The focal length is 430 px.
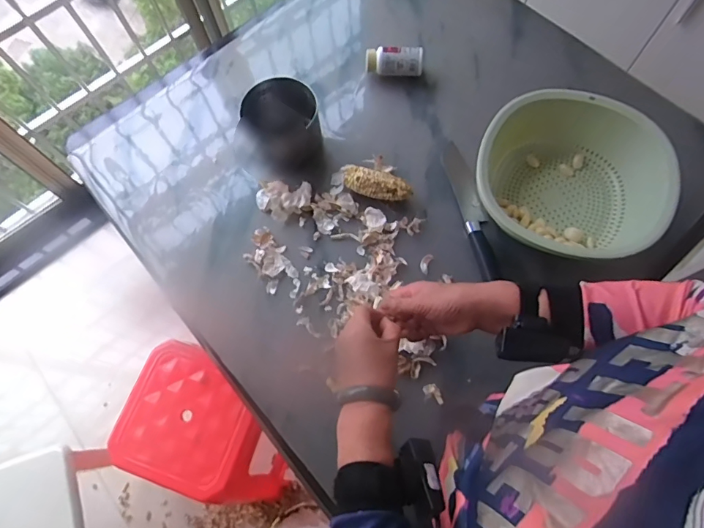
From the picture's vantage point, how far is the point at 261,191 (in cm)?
76.4

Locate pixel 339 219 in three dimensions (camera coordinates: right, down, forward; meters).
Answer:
(-0.022, -0.078, 0.751)

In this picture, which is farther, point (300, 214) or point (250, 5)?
point (250, 5)

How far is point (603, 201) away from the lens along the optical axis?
73.9cm

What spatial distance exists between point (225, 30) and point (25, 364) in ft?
6.239

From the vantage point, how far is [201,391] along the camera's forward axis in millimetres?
973

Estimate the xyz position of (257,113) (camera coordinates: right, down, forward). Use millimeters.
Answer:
(-167, -267, 765)

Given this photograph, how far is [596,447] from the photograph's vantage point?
250 mm

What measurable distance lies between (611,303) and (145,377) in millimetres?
988

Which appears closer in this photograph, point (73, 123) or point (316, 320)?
point (316, 320)

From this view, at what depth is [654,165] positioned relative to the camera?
71.9cm

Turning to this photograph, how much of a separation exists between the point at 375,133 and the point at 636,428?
2.156ft

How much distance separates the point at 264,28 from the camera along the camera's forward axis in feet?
5.755

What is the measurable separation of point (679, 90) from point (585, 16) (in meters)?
0.345

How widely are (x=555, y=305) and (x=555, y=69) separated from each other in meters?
0.587

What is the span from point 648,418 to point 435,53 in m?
0.785

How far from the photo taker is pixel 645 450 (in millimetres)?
233

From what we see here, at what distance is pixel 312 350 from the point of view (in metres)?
0.679

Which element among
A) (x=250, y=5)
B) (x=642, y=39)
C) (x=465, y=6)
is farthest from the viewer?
(x=250, y=5)

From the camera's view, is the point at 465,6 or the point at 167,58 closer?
the point at 465,6

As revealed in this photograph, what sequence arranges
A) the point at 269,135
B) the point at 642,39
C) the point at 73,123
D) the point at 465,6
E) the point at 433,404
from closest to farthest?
the point at 433,404, the point at 269,135, the point at 465,6, the point at 642,39, the point at 73,123

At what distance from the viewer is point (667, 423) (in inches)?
9.22

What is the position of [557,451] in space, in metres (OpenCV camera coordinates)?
(0.126, 0.115, 0.265)
